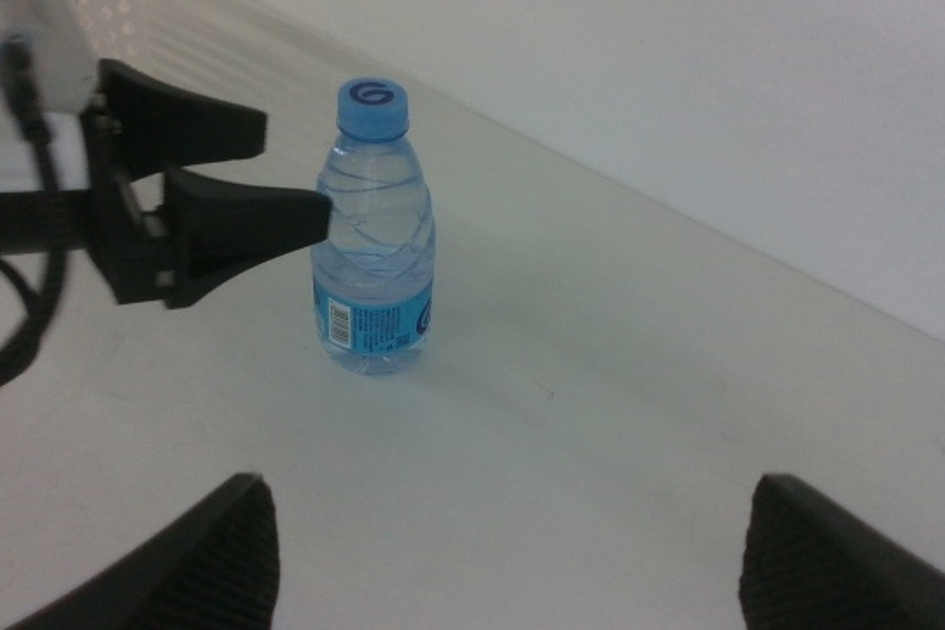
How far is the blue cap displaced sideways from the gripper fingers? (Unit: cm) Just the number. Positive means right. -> -5.2
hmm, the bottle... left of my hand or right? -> left
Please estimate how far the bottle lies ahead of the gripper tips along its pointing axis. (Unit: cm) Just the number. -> 27.2
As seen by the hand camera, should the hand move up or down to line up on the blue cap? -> up
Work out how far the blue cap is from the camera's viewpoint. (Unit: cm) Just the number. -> 34.7
